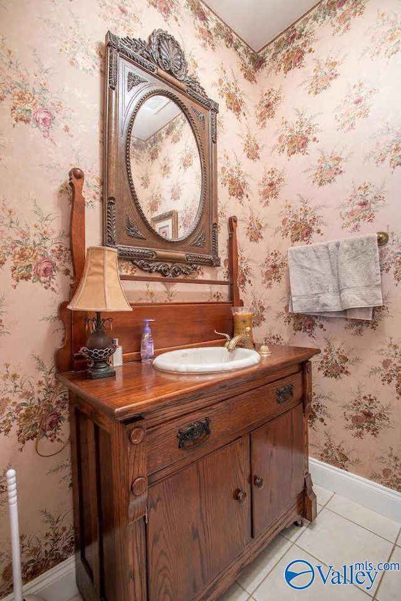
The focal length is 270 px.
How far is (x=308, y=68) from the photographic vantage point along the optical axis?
1.61 metres

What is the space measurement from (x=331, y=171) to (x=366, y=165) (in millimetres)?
177

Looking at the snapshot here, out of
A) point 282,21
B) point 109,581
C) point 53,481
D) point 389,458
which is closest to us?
point 109,581

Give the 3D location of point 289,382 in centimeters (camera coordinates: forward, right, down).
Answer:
(118, 39, 36)

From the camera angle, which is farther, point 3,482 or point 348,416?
point 348,416

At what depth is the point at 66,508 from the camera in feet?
3.27

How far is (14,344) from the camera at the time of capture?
0.90 meters

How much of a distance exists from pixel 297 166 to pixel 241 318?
1008 mm

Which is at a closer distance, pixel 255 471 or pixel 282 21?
pixel 255 471

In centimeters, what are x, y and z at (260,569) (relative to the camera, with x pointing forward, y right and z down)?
(107, 24, 106)

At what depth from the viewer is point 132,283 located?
1.19 m

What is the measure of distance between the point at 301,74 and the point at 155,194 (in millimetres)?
1254

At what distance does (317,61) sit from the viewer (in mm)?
1564

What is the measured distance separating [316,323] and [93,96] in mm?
1543

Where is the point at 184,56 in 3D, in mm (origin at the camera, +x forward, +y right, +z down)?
(1408, -83, -1266)

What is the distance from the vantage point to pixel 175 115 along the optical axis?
1.34 meters

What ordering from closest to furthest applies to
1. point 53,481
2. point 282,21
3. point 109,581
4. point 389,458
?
point 109,581, point 53,481, point 389,458, point 282,21

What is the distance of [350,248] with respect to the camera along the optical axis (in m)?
1.39

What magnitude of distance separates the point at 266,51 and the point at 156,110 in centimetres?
115

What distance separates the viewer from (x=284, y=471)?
3.76 feet

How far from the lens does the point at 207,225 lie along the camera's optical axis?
1.47 meters

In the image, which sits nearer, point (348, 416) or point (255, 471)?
point (255, 471)

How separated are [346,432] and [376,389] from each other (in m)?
0.31
